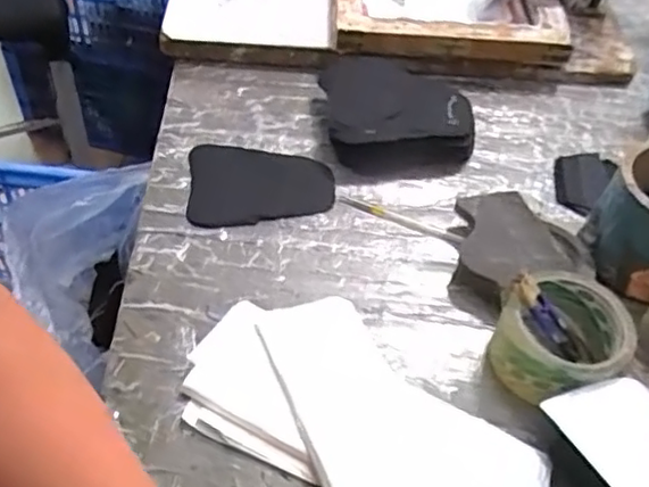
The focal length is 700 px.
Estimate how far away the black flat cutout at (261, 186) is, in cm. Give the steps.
Opposite edges: (189, 185), (335, 191)
Real size ~ 14.9 cm
Size in pixels = sqrt((335 - 189)**2 + (191 - 185)**2) = 146 px
Depth = focal length * real size / size in pixels = 700 * 14.9 / 146 = 71.4 cm
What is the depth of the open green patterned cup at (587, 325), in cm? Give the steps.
Opposite edges: (487, 345), (637, 345)
Real size ~ 12.0 cm
Size in pixels = 637 - 487 = 150 px
Depth = focal length * real size / size in pixels = 700 * 12.0 / 150 = 56.0 cm
